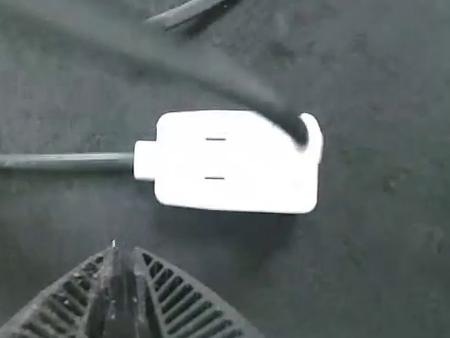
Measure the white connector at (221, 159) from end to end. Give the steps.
True size ≈ 5.5 cm
Endpoints: (135, 156), (318, 164)
Size in the image = √((318 − 135)² + (164 − 156)²) = 183 px
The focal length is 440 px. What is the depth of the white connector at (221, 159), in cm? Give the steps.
Distance from the camera = focal length × true size ÷ size in the image = 440 × 5.5 ÷ 183 = 13.2 cm
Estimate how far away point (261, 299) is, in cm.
14.8
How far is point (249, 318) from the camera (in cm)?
14.8
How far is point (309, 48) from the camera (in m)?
0.150
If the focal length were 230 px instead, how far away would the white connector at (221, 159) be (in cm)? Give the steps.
Distance from the camera = focal length × true size ÷ size in the image = 230 × 5.5 ÷ 183 = 6.9 cm
